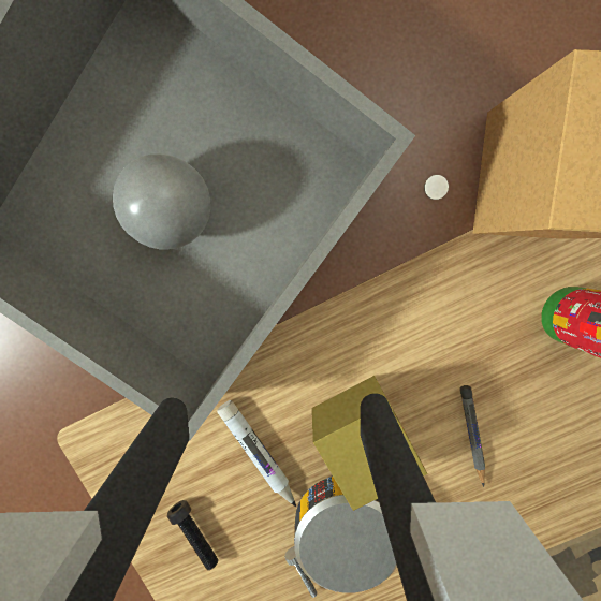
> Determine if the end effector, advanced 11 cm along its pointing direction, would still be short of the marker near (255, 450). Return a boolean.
True
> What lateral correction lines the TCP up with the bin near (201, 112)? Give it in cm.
left: 6
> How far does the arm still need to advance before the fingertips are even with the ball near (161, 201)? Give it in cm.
11
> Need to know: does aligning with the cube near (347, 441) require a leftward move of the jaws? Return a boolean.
False
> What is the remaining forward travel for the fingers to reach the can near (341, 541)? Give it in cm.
12
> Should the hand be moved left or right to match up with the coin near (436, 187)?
right
